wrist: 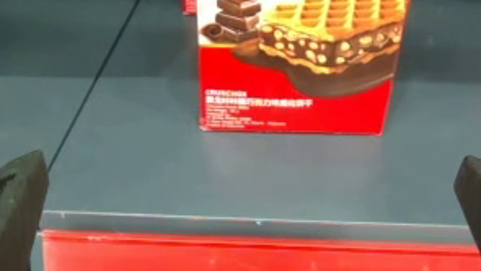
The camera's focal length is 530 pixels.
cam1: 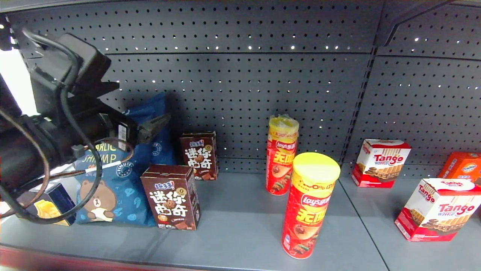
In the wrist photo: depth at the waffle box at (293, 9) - 25.5cm.
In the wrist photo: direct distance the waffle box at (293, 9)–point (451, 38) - 18.9cm.
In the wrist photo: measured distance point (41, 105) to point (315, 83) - 16.0cm.
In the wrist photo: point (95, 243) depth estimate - 22.4cm.
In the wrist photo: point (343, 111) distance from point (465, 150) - 6.5cm.
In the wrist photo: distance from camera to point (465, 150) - 27.7cm.
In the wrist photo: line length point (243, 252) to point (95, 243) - 6.3cm.
